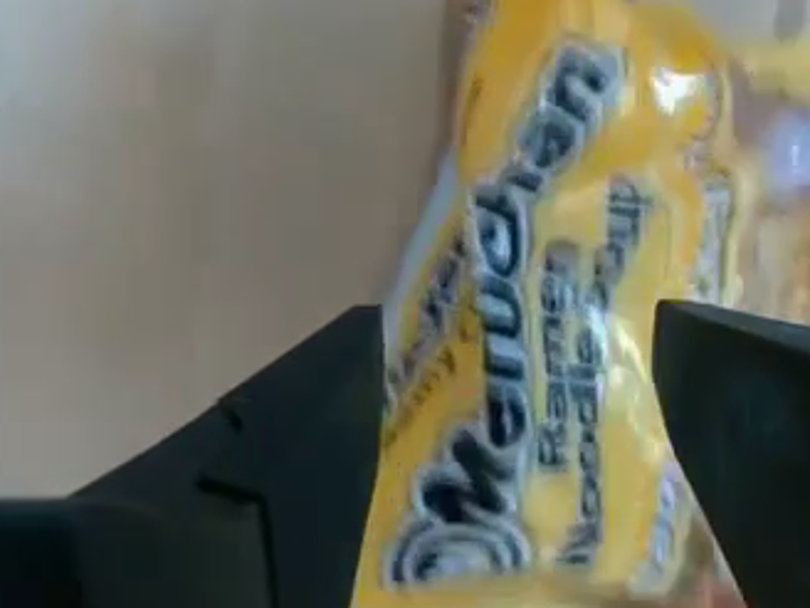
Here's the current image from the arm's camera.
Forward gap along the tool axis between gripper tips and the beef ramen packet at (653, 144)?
1.5 inches
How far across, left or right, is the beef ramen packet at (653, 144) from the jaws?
1.0 inches right
